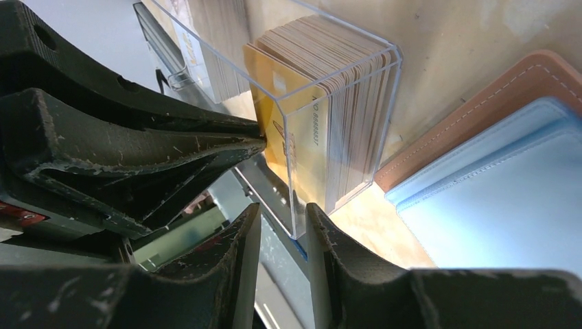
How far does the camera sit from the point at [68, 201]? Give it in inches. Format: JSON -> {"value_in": 3.6}
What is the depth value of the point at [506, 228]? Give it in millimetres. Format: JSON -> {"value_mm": 111}
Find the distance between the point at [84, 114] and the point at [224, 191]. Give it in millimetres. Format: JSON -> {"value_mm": 609}
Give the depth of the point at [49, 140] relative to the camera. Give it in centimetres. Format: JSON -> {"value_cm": 7.1}
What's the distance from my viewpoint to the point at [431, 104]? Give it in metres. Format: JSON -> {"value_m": 0.124}
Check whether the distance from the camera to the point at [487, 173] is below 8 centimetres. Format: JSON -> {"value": false}
